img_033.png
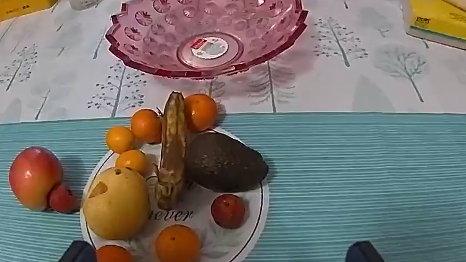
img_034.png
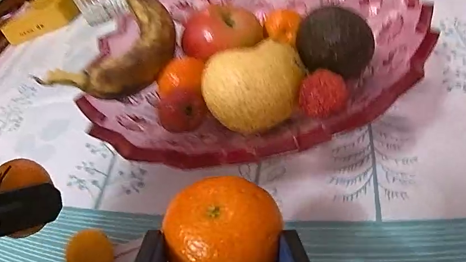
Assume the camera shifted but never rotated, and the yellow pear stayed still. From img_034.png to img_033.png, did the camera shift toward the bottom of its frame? no
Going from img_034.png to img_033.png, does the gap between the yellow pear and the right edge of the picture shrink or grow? grow
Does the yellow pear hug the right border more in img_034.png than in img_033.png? yes
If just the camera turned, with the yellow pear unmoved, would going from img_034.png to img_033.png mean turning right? yes
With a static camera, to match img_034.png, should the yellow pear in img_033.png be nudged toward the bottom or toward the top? toward the top
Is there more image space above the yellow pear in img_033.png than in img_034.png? yes
